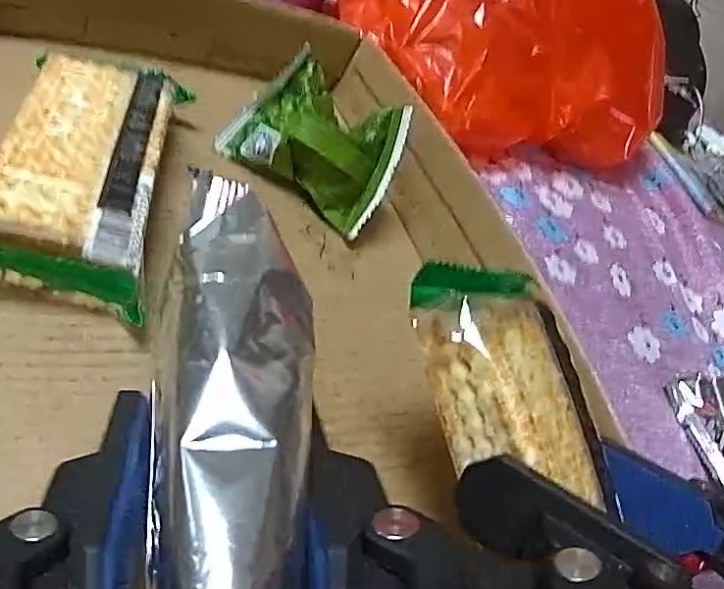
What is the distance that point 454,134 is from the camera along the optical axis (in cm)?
29.4

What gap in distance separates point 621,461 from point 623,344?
14.0 centimetres

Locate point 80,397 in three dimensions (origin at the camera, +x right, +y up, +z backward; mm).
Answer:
(-66, -26, -132)

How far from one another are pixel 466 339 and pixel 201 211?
0.221 ft

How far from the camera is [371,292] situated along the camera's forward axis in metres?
0.209

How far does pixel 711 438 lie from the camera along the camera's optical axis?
25.1cm

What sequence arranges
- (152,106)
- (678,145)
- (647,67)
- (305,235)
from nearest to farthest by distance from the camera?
(152,106)
(305,235)
(647,67)
(678,145)

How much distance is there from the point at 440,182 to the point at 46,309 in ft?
0.520

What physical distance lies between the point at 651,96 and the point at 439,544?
378mm

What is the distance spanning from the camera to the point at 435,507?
0.542 ft

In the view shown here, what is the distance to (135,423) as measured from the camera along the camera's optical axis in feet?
0.325

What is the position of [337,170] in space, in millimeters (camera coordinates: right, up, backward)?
(-8, 43, -207)

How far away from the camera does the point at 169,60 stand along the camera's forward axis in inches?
9.58

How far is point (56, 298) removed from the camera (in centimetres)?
14.2

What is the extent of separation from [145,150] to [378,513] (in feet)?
0.413

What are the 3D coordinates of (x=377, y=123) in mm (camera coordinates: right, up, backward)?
(7, 62, -215)

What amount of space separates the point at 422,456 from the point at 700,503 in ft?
0.277

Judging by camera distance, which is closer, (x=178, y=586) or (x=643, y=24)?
(x=178, y=586)

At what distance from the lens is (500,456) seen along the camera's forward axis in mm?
122

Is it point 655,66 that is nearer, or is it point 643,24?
point 643,24

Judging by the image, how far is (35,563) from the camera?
65 mm

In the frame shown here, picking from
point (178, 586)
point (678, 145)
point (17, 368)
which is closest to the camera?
point (178, 586)

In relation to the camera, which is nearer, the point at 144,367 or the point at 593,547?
the point at 593,547
